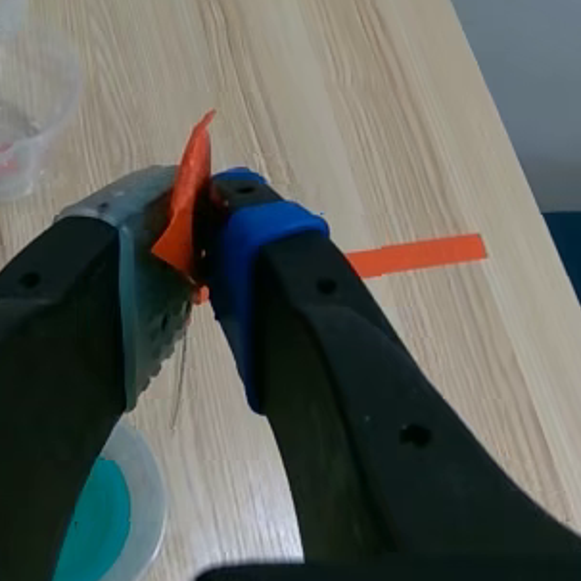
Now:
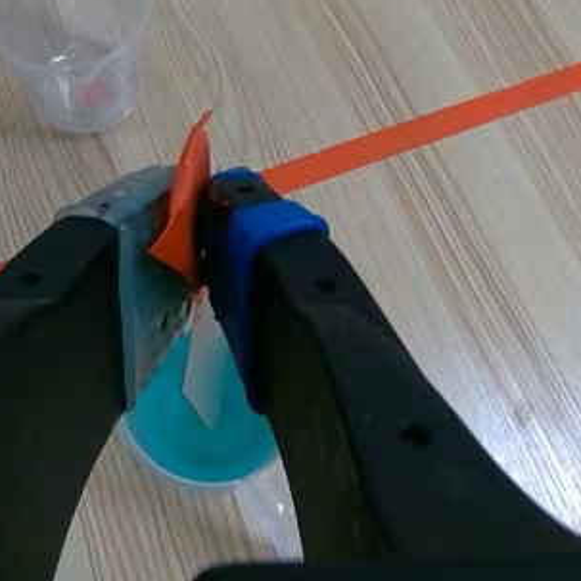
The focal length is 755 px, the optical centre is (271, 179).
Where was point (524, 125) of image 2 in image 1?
[411, 285]
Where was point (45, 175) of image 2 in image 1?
out of view
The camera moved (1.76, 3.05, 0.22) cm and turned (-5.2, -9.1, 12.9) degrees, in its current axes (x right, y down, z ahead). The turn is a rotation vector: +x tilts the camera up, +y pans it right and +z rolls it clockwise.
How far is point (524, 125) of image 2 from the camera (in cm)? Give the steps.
Match in image 1: (411, 285)
Lens distortion: small
Without the rotation = (411, 285) rotated by (5.2, 9.1, -12.9) degrees = (551, 171)
Shift in y = 171 − 125 = 46 px
Pixels from centre = 171 − 179 = -8 px
Depth = (focal length × move down − pixels from centre × move ahead) ÷ shift = (755 × 3.05 − (-8) × 0.22) ÷ 46 = (2302.75 − (-1.76)) ÷ 46 = 2304.51 ÷ 46 = 50.1 cm
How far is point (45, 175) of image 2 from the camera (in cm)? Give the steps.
Match in image 1: out of view, so can't triangulate
Estimated depth ≈ 46.7 cm
